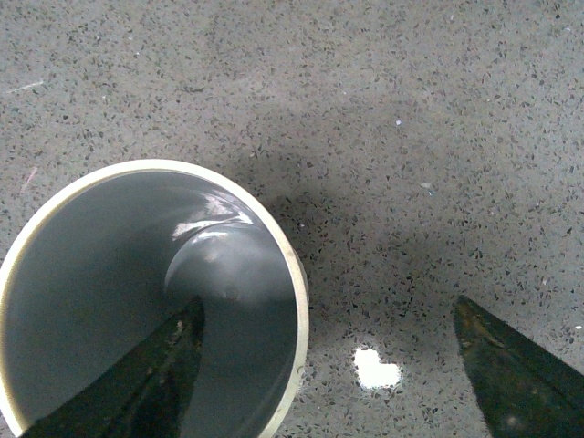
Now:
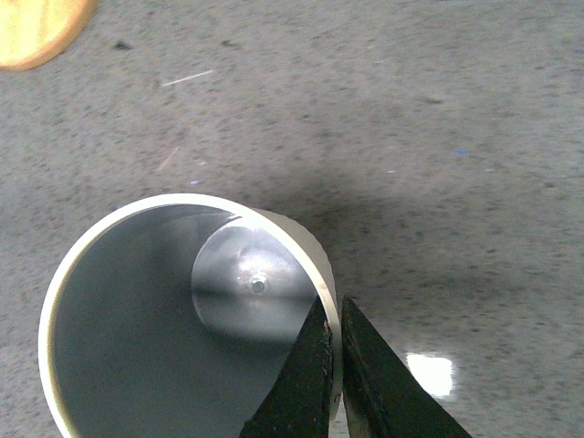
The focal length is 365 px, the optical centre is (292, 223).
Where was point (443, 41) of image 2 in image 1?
[196, 30]
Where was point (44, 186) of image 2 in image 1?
out of view
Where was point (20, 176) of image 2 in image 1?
out of view
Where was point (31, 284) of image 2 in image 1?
out of view
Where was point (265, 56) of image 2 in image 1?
[17, 55]
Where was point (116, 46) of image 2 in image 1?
out of view
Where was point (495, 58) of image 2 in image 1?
[247, 44]
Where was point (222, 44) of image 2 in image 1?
out of view
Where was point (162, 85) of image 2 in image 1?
out of view
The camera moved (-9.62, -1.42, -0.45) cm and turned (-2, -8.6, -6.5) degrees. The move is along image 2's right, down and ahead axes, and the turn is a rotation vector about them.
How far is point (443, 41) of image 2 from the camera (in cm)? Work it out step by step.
Same point in image 1: (196, 30)
Lens distortion: small
Corrected for the turn = (196, 30) rotated by (2, 8.6, 6.5) degrees = (274, 12)
Shift in x = 274 − 443 = -169 px
Pixels from centre = 274 − 292 = -18 px
Depth = (focal length × move right − pixels from centre × move ahead) / shift = (365 × (-9.62) − (-18) × (-0.45)) / (-169) = (-3511.3 − 8.1) / (-169) = -3519.4 / (-169) = 20.8 cm
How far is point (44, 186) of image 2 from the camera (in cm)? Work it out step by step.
Same point in image 1: out of view, so can't triangulate
Depth ≈ 25.2 cm
